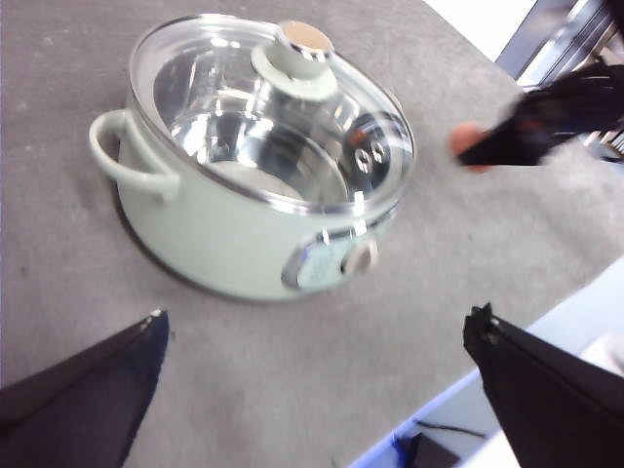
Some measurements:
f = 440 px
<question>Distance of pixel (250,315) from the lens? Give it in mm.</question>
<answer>about 395 mm</answer>
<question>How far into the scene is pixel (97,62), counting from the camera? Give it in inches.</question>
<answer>about 21 in</answer>
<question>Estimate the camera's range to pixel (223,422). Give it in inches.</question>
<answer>about 13 in</answer>
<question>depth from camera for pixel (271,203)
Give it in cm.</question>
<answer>about 29 cm</answer>
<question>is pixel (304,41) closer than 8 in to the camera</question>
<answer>nope</answer>
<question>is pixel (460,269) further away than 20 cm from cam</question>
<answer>yep</answer>
